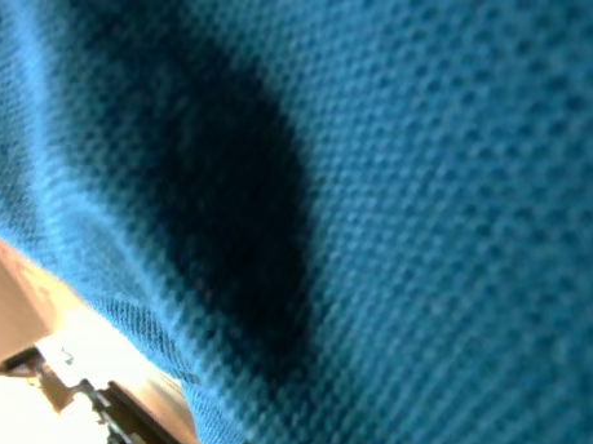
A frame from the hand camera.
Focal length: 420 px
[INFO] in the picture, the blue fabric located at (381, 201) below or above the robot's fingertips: above
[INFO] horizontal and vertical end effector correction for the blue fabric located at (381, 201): right 1.0 cm / up 4.6 cm
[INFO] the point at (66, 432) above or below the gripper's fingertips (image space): below
